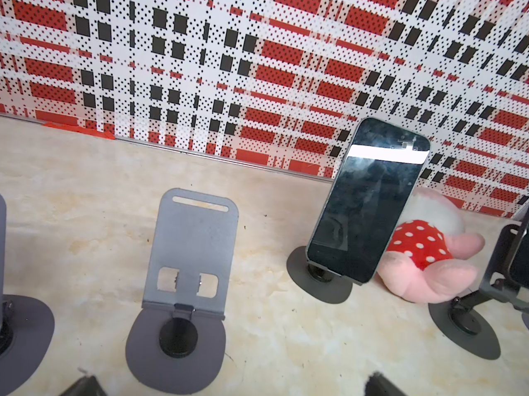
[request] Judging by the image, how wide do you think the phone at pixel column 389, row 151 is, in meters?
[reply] 0.070 meters.
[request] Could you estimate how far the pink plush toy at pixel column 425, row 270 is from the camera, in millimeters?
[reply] 316 millimeters.
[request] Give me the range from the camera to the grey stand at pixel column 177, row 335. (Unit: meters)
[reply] 0.242 meters.
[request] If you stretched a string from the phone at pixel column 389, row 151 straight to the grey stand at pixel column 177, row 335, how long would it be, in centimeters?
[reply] 25.6 centimeters.
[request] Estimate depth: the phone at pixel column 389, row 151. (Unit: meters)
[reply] 0.271 meters.
